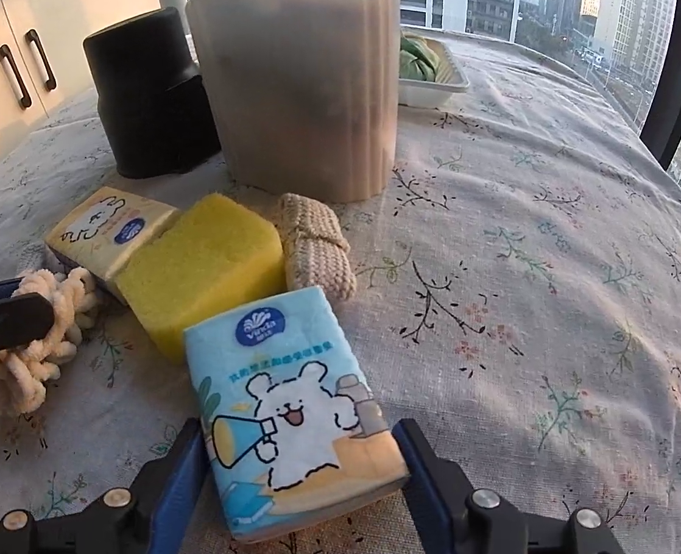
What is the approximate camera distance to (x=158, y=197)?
0.22 metres

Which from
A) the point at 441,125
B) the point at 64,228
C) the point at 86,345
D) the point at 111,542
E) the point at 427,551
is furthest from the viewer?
the point at 441,125

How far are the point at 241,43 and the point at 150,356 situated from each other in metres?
0.15

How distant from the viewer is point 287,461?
0.09m

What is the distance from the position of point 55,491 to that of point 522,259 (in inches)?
9.61

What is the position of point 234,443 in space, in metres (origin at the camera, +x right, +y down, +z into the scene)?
(-0.029, 0.046, 0.094)

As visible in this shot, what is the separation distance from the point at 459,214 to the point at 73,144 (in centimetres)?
37.4

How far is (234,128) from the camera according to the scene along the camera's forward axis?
191 millimetres

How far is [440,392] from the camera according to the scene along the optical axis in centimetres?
13.3

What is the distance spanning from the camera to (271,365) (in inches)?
4.39

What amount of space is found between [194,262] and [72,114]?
43.4 cm

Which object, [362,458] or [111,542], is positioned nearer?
[111,542]

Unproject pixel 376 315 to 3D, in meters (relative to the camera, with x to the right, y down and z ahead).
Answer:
(0.015, 0.016, 0.157)

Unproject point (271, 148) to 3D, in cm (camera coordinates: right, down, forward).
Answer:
(-3.6, -7.1, 19.3)

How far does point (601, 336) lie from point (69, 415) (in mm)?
249

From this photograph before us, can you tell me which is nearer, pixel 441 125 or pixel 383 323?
pixel 383 323

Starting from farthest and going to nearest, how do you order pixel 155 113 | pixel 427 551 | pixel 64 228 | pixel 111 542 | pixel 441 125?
pixel 441 125
pixel 155 113
pixel 64 228
pixel 427 551
pixel 111 542

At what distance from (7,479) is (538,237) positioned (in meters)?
0.30

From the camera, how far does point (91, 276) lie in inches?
5.69

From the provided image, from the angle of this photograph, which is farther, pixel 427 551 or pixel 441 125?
pixel 441 125

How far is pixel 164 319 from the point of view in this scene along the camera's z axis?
12.4 cm

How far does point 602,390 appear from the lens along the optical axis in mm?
133

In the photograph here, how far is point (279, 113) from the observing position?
176mm
